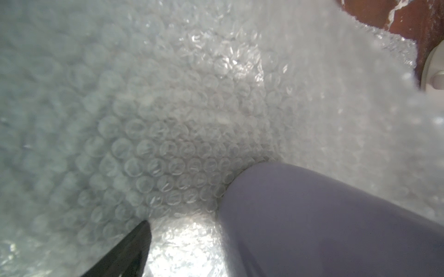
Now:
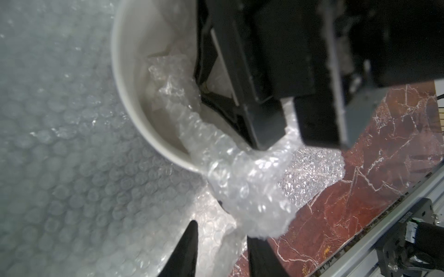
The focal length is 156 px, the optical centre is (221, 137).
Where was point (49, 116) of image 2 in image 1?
[88, 221]
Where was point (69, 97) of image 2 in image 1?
[119, 198]
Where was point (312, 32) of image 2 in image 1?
moved
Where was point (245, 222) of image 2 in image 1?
moved
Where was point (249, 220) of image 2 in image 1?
moved
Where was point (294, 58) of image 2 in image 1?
moved
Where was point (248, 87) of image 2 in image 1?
moved
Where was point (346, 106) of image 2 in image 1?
moved
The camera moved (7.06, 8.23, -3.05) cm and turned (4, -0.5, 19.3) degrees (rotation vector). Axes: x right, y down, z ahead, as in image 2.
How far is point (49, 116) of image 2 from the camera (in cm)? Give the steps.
Match in image 1: (88, 221)
Lens distortion: small, but non-square pixels can throw off triangulation
Estimated depth ≈ 11.0 cm
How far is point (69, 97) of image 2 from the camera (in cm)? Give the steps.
Match in image 1: (119, 198)
Lens distortion: small
Corrected for the turn = (119, 198) rotated by (-4, 0.5, -19.3) degrees = (146, 242)
Shift in y = 242 - 97 = 145 px
Pixels from centre = 242 - 137 = 105 px
Depth = (focal length × move down - pixels from centre × move ahead) / shift = (156 × 8.23 - 105 × (-3.05)) / 145 = (1283.88 - (-320.25)) / 145 = 1604.13 / 145 = 11.1 cm
